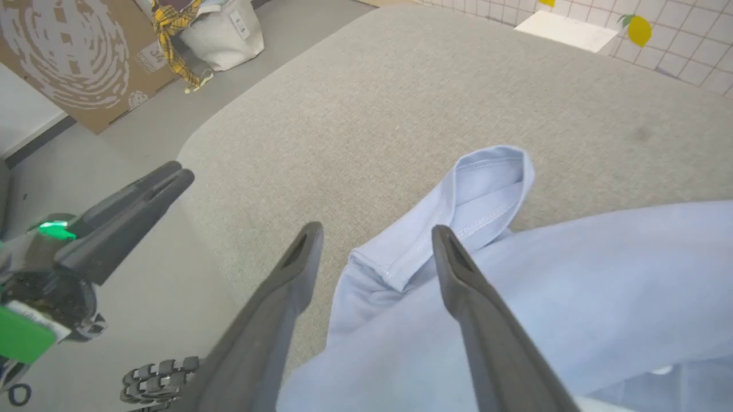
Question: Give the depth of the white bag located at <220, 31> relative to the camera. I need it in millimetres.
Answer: 1179 millimetres

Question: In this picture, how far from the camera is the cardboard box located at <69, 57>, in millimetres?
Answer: 1115 millimetres

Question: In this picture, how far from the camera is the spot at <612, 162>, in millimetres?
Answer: 227 millimetres

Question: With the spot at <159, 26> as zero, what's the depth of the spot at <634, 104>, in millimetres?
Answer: -833 millimetres

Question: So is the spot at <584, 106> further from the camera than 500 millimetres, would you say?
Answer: no

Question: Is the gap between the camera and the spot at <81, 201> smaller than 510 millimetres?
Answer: no

